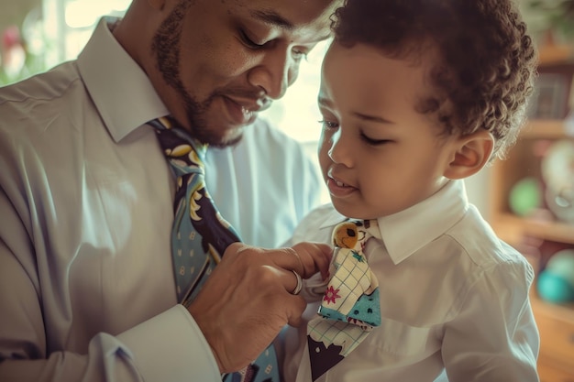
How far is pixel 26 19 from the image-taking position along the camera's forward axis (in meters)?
2.15

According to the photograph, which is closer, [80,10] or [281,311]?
[281,311]

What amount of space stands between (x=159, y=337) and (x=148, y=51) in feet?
2.25

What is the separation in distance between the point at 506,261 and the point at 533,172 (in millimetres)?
2150

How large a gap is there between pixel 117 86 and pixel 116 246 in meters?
0.37

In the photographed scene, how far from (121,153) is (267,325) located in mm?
503

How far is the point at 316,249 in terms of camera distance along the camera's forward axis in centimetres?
95

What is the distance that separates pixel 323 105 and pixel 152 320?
503mm

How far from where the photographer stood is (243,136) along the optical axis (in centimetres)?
136

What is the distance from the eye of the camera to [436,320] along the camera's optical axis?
0.82 metres

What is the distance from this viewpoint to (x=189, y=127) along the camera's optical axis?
3.79 ft

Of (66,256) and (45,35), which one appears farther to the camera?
(45,35)

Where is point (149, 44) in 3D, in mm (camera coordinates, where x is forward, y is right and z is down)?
(1124, -331, -355)

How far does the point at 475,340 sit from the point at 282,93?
70 centimetres

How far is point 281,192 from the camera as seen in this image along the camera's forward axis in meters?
1.36

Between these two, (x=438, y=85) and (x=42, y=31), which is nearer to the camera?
(x=438, y=85)

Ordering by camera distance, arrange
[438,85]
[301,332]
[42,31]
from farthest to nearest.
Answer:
[42,31], [301,332], [438,85]

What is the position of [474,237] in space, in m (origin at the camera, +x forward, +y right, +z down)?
(0.87, 0.35, 0.09)

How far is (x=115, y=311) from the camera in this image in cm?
93

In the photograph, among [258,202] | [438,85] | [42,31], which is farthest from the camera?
[42,31]

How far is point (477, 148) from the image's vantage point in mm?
840

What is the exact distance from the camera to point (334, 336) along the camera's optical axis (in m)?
0.84

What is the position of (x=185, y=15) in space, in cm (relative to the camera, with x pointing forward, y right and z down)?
(109, -24, -41)
